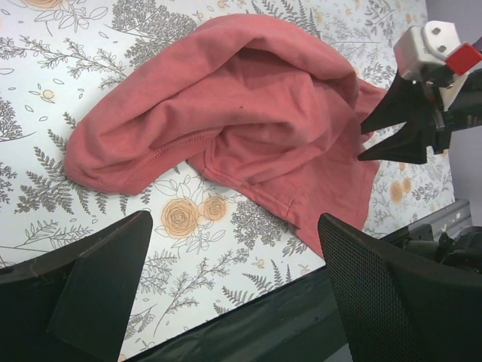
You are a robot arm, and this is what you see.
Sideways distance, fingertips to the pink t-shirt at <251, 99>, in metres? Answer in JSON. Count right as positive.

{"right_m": 0.016}

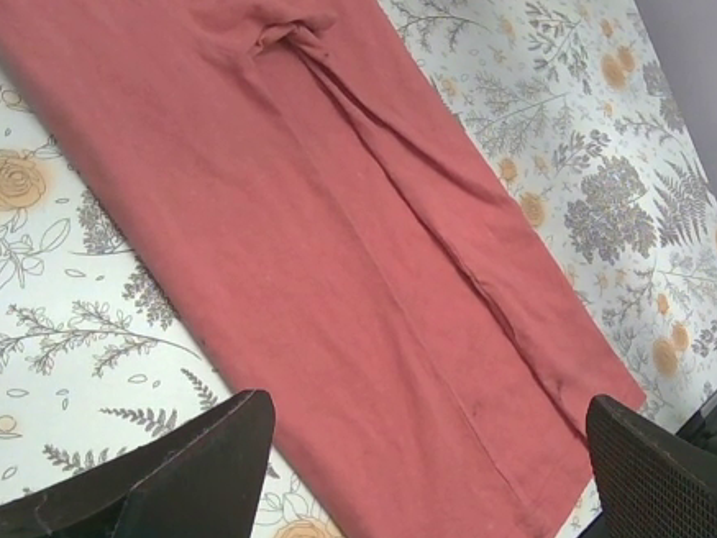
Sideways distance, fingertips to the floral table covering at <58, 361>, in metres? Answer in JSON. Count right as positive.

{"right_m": -0.173}

